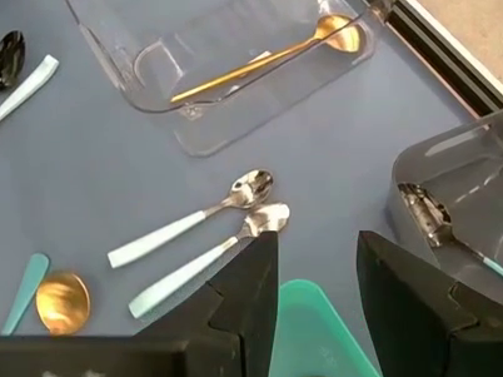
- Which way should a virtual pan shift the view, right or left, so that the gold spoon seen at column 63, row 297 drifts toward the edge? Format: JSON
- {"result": "right"}
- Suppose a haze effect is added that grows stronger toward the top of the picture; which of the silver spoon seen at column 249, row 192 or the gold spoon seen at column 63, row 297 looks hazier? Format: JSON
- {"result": "the silver spoon"}
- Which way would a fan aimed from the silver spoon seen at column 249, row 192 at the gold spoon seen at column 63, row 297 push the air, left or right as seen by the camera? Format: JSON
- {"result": "left"}
